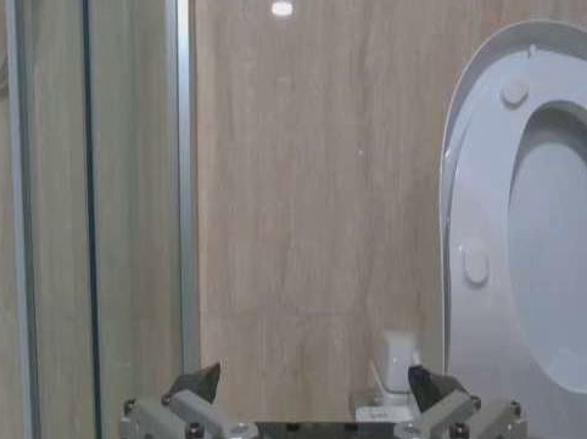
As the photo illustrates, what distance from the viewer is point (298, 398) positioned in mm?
793

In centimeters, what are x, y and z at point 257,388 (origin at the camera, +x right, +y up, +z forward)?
(-7.6, -25.9, 79.3)

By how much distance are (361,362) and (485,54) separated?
482mm

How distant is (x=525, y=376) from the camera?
1.583 feet

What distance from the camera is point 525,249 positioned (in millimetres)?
578

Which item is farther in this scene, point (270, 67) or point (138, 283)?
point (270, 67)

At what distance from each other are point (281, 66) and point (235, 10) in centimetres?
12.5

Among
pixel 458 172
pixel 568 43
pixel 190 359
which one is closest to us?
pixel 458 172

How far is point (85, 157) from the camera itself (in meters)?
0.43

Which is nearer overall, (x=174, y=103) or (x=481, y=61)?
(x=481, y=61)

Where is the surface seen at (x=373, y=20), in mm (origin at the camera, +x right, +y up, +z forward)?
(162, 308, 836)

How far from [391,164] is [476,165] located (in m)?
0.29

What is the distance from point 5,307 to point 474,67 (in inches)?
37.25

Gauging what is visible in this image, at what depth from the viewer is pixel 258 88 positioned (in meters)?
0.83

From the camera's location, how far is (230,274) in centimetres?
81.1

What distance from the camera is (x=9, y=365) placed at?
81.3 cm

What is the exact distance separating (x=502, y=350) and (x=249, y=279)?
0.48m

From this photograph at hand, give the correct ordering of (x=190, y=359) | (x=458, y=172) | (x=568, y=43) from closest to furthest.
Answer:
(x=458, y=172), (x=568, y=43), (x=190, y=359)

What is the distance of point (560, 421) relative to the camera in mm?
475

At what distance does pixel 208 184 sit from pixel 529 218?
579mm

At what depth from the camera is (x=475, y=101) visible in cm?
58.8

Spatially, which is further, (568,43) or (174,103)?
(174,103)

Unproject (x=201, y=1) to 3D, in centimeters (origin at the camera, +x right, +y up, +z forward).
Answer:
(-18.8, 32.9, 82.3)
